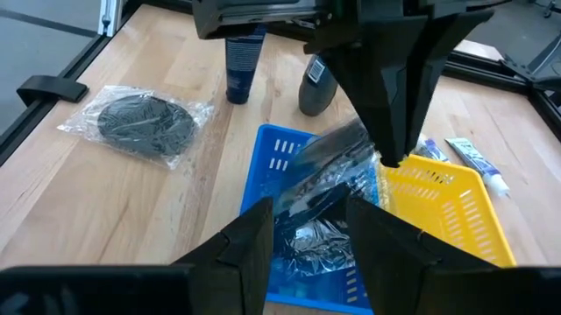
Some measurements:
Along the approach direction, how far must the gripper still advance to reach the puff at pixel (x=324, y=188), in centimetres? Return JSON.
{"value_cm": 7}
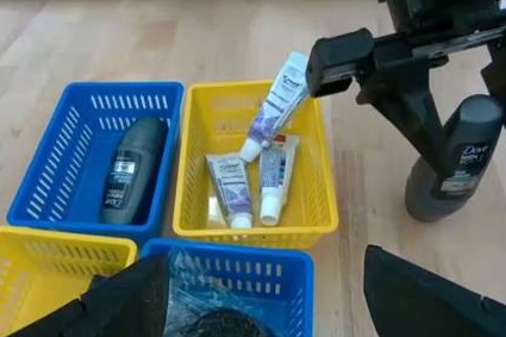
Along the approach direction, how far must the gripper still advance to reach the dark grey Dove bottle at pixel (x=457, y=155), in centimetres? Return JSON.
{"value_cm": 15}
